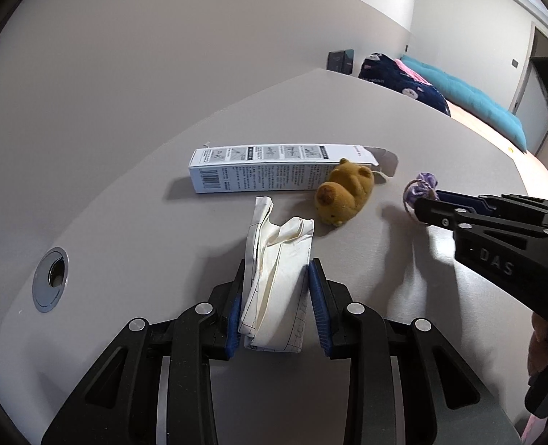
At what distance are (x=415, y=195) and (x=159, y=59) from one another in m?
0.262

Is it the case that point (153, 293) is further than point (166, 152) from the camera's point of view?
No

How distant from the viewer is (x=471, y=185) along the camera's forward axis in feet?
0.616

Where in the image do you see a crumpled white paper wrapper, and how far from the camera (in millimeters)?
(280, 254), 110 millimeters

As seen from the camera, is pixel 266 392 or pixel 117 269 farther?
pixel 117 269

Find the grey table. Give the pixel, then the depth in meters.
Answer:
[135, 221], 0.157 meters

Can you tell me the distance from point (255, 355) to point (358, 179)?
12.2cm

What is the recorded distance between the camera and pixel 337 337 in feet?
0.219

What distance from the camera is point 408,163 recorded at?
0.667 ft

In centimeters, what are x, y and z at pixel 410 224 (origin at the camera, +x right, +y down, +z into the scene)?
(10.9, 0.2, 15.6)

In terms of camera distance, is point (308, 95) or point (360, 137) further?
point (308, 95)

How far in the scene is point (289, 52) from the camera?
30.7 centimetres

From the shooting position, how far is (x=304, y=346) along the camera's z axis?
10.8cm

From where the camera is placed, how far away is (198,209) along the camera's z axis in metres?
0.164

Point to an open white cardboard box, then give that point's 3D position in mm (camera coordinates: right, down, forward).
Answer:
(272, 167), at (-1, -39, 157)

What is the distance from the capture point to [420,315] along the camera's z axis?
0.369ft

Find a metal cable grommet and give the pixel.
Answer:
(51, 279)

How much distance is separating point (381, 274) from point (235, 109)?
10.19 inches

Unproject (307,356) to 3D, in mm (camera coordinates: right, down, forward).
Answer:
(18, 72, 104)

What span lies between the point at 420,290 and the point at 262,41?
0.355 metres

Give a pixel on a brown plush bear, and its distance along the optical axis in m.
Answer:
(345, 192), 0.133 m

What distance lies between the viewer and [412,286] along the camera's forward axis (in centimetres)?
12.5
